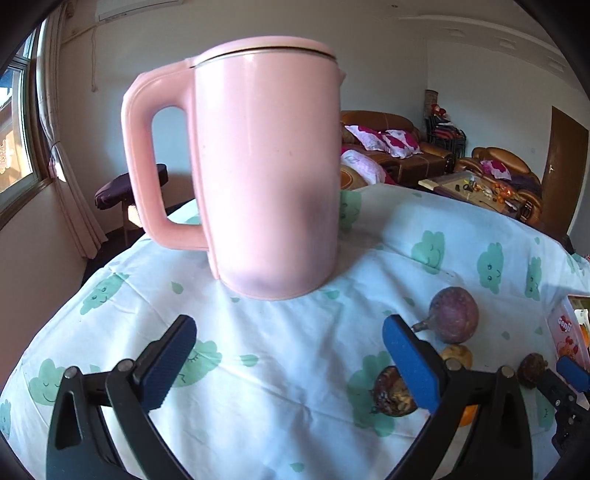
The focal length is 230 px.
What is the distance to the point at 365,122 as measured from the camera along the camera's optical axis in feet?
7.488

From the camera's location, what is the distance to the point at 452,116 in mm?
2772

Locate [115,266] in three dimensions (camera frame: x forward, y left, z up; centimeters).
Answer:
(20.2, 19.7, -1.6)

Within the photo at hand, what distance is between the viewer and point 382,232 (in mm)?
249

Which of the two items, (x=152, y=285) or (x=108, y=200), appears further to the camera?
(x=108, y=200)

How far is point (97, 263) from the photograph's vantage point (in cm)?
133.1

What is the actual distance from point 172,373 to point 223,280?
148 mm

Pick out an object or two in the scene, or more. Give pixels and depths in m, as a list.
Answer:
- pink kettle [258,166]: 0.140 m

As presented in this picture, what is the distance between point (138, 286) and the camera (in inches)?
7.13

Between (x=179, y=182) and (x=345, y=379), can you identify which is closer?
(x=345, y=379)

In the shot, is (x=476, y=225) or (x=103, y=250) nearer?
(x=476, y=225)

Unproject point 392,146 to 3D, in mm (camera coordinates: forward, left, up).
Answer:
(2106, -1158, 1173)

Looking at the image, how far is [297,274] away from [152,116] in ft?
0.595

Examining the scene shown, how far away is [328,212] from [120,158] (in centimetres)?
198.7

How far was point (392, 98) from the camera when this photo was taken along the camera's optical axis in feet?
8.603

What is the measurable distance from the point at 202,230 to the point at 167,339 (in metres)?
0.135

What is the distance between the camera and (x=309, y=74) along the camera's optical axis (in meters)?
0.110

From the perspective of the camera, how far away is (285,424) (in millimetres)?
114
